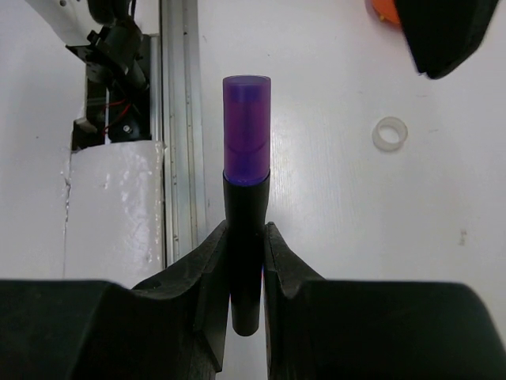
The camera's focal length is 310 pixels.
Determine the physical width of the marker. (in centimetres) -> About 1.5 cm across.
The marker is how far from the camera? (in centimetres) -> Depth: 9.1 cm.
